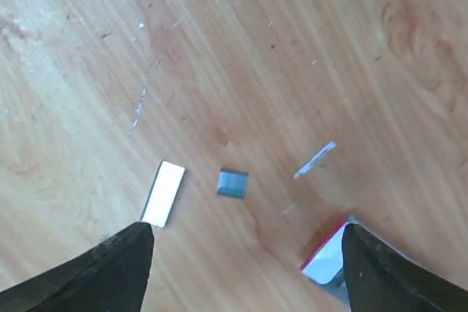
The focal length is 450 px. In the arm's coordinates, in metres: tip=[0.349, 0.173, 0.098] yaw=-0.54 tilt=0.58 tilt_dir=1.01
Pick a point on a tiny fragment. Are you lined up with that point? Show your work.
Tiny fragment: pixel (234, 181)
Where the gripper would land: (250, 167)
Offset right in the image ≈ -0.009 m
Offset up in the image ≈ -0.007 m
Image right, in the arm's axes = (cos(yaw), sin(yaw)) = (cos(-0.54), sin(-0.54)) = (0.858, -0.514)
Image up, in the arm's axes = (-sin(yaw), cos(yaw)) = (0.514, 0.858)
Move = offset right × image right + offset up × image up = -0.009 × (0.858, -0.514) + (-0.007) × (0.514, 0.858) = (-0.011, -0.001) m
New position = tip + move = (0.349, 0.173) + (-0.011, -0.001) = (0.338, 0.172) m
Length of the move = √((-0.011)² + (-0.001)²) = 0.011 m
Lined up (within 0.02 m)? 0.011 < 0.02, so yes
